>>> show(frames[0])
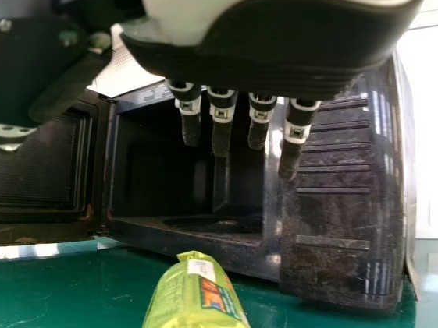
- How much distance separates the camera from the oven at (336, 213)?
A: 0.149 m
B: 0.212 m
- B: 0.212 m
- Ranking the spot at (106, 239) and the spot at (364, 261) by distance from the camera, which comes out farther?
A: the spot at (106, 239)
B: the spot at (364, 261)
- A: the spot at (106, 239)
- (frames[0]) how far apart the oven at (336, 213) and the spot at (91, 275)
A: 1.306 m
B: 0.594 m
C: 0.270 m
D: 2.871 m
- C: 0.270 m
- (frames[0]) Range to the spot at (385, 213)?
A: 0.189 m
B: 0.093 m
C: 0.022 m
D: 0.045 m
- A: 0.189 m
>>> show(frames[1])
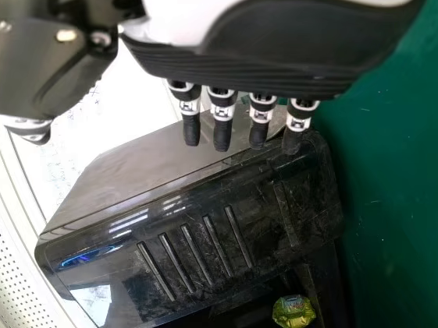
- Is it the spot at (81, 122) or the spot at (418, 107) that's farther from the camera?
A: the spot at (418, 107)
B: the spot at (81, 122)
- B: the spot at (81, 122)
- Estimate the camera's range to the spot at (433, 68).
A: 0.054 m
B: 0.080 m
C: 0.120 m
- C: 0.120 m
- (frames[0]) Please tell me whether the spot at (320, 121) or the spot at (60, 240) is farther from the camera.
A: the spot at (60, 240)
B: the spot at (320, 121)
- A: the spot at (60, 240)
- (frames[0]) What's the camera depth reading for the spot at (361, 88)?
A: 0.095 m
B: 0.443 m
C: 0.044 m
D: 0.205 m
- D: 0.205 m
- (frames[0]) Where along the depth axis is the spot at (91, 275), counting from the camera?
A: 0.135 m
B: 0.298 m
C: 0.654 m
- B: 0.298 m
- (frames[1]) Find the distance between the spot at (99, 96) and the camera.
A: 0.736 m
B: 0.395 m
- A: 0.736 m
